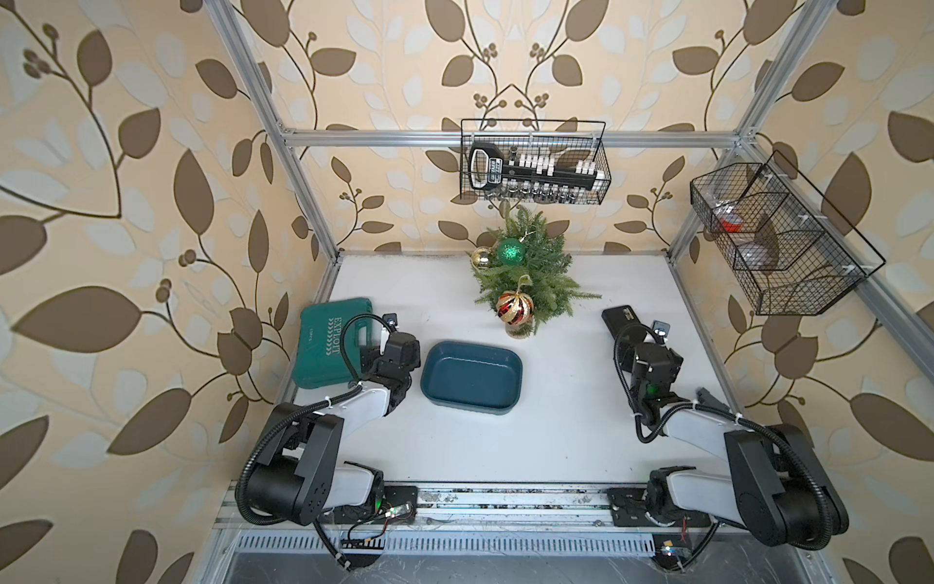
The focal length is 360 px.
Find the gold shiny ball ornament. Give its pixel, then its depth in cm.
(482, 258), 79.8 cm
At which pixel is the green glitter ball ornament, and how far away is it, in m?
(511, 251), 0.718 m
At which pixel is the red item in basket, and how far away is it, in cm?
(730, 223), 82.7 cm
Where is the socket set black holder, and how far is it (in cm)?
(487, 169), 86.8 cm
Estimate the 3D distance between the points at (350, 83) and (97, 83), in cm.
45.7
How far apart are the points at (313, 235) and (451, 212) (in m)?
0.462
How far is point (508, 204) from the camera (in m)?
1.125
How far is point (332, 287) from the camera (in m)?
1.160
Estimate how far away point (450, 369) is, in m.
0.958
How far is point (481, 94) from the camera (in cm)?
86.6
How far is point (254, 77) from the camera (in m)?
0.822
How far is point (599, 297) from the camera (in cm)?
86.5
